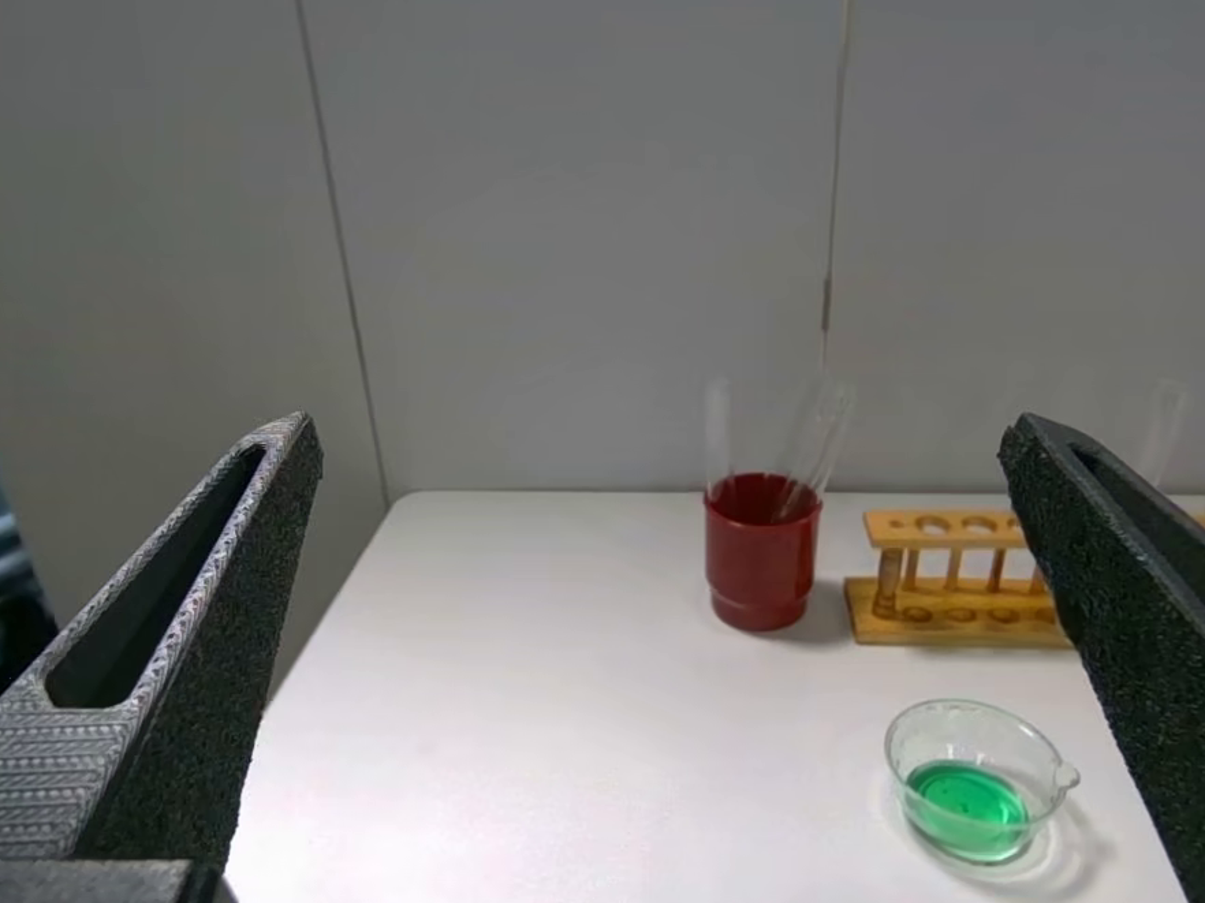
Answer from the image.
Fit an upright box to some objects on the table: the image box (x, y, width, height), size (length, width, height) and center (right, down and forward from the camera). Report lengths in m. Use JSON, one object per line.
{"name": "glass bowl", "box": [884, 699, 195, 164], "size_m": [0.103, 0.083, 0.026], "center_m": [0.198, 0.173, 0.474]}

